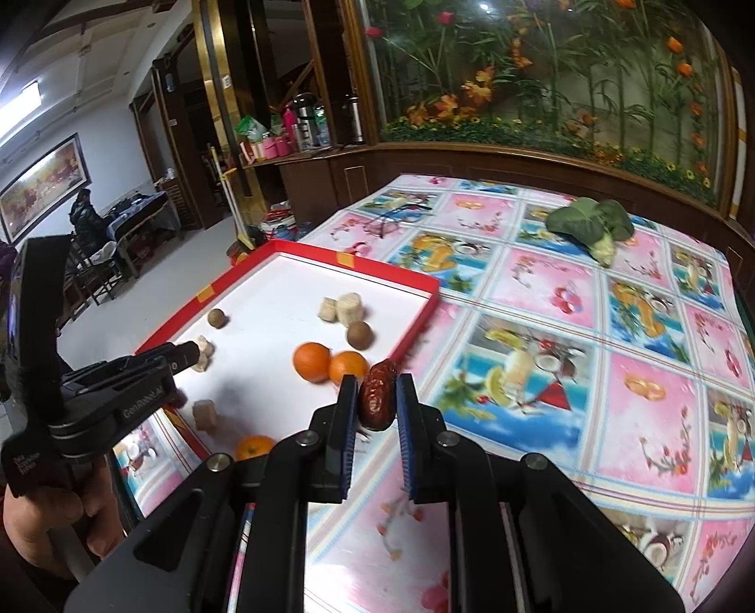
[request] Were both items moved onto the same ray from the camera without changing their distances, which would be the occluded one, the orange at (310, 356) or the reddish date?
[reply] The orange.
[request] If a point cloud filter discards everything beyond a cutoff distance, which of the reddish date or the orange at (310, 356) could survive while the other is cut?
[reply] The reddish date.
